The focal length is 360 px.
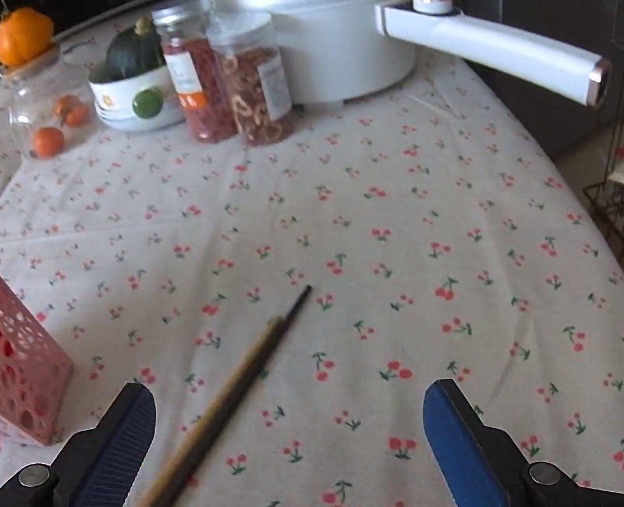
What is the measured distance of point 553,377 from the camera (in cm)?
20.4

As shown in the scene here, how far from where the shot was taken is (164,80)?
1.327 ft

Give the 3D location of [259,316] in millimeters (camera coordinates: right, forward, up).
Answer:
(-33, 268, -40)

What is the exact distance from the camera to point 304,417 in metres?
0.22

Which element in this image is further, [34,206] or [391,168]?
[34,206]

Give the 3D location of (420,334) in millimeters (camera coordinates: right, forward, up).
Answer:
(63, 242, -47)

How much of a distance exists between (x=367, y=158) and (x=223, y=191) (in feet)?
0.42

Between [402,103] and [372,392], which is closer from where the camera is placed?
[372,392]

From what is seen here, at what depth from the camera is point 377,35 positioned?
37.6 cm

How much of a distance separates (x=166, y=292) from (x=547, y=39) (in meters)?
0.35

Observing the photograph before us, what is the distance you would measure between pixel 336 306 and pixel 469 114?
0.857 ft

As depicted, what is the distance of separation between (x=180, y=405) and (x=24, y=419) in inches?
3.90

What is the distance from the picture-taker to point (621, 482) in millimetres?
151

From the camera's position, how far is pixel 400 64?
421 mm

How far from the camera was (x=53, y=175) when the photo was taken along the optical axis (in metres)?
0.43

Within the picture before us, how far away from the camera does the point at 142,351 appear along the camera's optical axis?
260 millimetres

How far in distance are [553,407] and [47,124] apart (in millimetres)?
602

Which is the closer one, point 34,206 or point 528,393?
point 528,393

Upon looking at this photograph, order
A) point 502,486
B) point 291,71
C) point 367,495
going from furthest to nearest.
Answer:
point 291,71 → point 367,495 → point 502,486

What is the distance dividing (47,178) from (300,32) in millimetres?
330

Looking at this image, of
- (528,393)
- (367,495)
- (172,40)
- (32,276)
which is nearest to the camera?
(367,495)

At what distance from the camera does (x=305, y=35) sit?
361 mm

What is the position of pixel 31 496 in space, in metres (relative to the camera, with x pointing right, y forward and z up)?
(-0.051, 0.057, -0.044)
